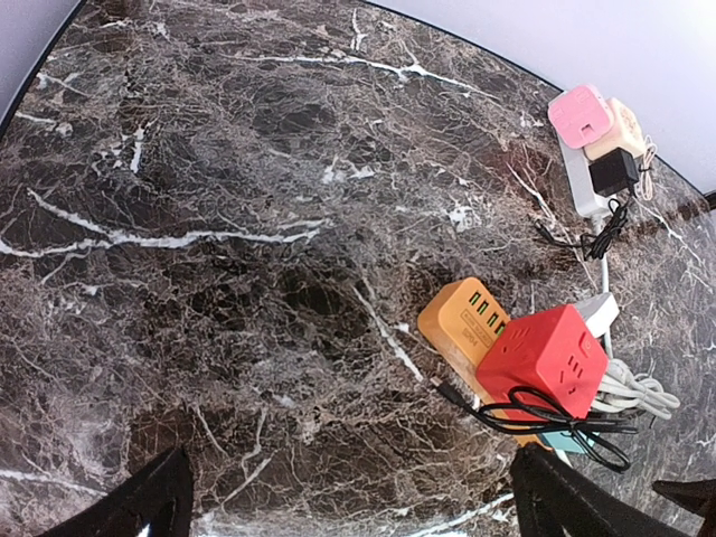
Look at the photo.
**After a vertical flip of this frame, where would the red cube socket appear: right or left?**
right

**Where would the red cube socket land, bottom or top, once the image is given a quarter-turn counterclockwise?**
top

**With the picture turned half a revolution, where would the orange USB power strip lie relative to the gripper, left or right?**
left

